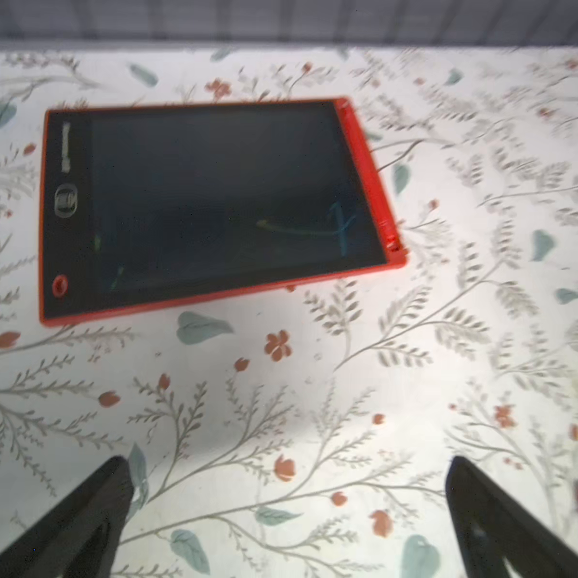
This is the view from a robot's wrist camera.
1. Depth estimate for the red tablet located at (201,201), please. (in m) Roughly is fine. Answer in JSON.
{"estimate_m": 0.21}
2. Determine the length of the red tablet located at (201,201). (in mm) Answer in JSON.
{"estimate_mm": 225}
